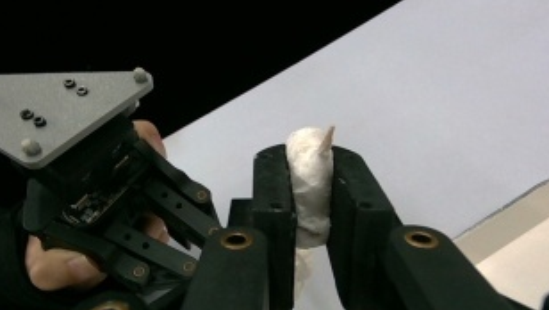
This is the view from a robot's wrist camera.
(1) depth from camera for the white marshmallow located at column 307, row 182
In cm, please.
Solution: 9.7 centimeters from the camera.
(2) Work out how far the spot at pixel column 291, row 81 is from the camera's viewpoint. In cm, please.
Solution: 45.7 centimeters or so.
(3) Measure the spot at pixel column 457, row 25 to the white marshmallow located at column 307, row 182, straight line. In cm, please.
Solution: I'd say 36.6 centimeters.
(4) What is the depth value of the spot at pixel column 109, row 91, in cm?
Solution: 16.3 centimeters, roughly.
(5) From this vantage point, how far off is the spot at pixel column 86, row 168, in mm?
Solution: Around 168 millimeters.
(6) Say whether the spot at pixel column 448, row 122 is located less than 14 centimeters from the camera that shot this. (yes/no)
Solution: No
